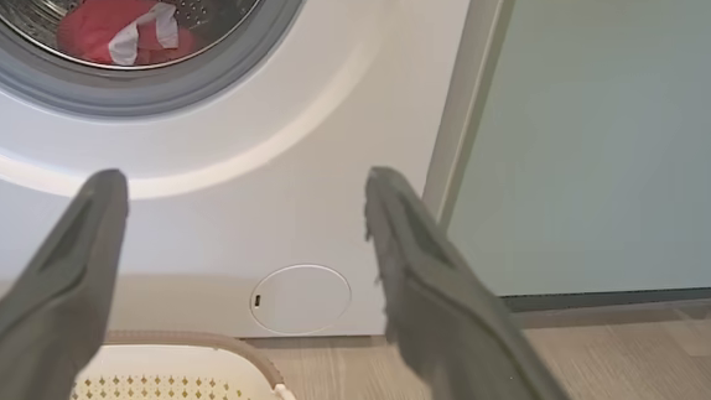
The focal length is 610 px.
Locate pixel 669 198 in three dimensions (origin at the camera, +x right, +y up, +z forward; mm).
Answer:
(340, 4, 724)

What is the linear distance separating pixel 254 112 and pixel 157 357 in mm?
239

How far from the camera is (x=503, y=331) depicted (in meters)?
0.076

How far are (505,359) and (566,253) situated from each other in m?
0.706

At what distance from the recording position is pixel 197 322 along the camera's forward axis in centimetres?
68.6

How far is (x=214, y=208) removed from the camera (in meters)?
0.591

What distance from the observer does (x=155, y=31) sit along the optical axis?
1.965 ft

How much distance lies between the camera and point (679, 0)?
22.20 inches

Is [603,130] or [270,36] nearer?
[270,36]

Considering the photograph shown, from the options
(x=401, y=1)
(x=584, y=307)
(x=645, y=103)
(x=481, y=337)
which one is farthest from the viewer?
(x=584, y=307)

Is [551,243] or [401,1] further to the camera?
[551,243]

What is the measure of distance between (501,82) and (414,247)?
514 mm

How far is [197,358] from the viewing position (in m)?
0.560

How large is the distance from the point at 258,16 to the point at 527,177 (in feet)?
1.072

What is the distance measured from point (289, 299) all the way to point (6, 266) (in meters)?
0.297

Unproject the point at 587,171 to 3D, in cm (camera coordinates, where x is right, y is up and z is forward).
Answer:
(23.6, 3.2, 67.0)

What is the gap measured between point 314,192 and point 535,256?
0.283 metres

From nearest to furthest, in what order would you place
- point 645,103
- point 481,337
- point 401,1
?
point 481,337 → point 401,1 → point 645,103

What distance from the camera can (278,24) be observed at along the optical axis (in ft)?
1.640

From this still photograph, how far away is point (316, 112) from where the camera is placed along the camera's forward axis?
1.810 feet

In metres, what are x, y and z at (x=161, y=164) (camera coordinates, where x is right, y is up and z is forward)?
(-0.184, 0.033, 0.566)

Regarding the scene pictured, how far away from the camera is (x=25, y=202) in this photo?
0.542 metres
